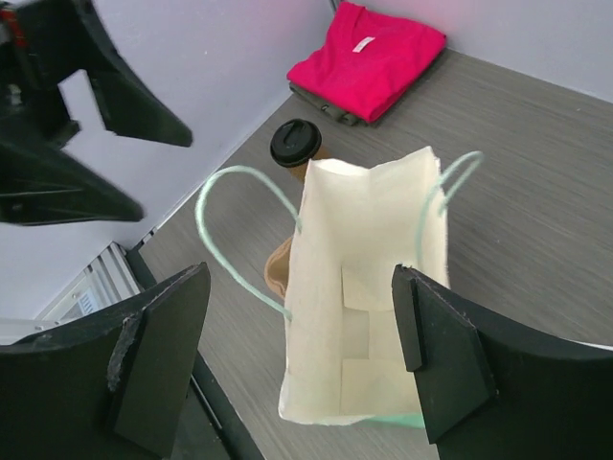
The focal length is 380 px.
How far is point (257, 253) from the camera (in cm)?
66.1
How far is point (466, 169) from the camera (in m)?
0.57
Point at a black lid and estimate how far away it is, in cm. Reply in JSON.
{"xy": [297, 141], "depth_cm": 59.3}
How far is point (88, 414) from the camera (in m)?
0.07
